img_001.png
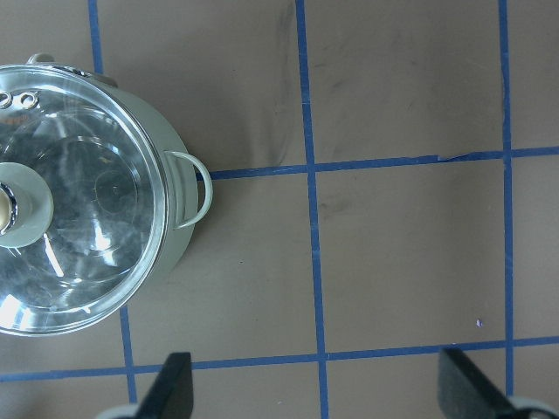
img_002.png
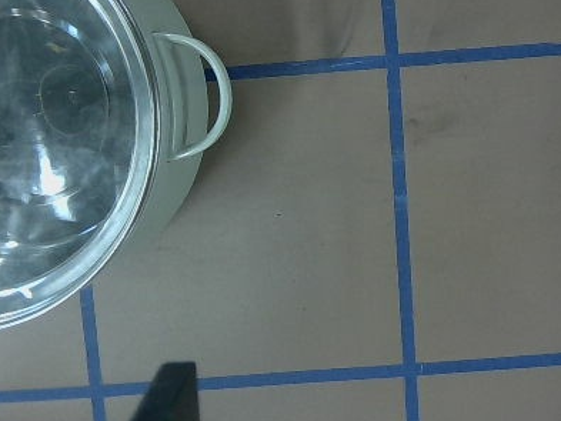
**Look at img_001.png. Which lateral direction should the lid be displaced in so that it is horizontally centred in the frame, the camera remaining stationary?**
Right.

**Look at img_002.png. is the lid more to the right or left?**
Left.

